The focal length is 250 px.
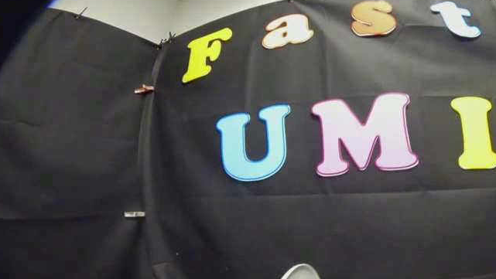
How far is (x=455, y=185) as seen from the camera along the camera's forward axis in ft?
1.945

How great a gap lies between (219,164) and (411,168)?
2.410ft

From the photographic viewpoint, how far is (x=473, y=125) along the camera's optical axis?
0.605 metres

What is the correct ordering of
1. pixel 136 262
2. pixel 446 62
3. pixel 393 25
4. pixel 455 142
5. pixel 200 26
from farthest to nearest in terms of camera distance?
pixel 200 26
pixel 136 262
pixel 393 25
pixel 446 62
pixel 455 142

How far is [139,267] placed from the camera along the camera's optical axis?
1.068m

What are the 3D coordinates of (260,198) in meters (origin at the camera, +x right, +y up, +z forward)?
(0.042, -0.249, 0.928)

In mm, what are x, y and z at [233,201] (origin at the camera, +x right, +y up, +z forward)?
(-66, -273, 986)

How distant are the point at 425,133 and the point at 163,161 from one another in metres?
1.153

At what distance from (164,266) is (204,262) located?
0.255 metres

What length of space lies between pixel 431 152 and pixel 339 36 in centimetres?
66.2

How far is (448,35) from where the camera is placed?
0.719 metres

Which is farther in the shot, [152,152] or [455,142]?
[152,152]

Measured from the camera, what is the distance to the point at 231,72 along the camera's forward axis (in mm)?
1162

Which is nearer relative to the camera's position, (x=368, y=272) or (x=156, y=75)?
(x=368, y=272)

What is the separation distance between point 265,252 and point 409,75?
94.0cm

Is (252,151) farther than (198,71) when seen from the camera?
No

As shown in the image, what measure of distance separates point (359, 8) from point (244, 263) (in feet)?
4.445

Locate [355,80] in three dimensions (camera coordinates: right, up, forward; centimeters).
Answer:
(37.2, 26.4, 86.0)

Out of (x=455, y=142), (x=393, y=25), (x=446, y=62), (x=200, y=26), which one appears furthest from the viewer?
(x=200, y=26)

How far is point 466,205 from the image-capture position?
1.823ft

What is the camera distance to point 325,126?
86.8cm

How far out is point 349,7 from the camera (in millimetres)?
967

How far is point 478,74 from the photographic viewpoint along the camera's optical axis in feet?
2.065
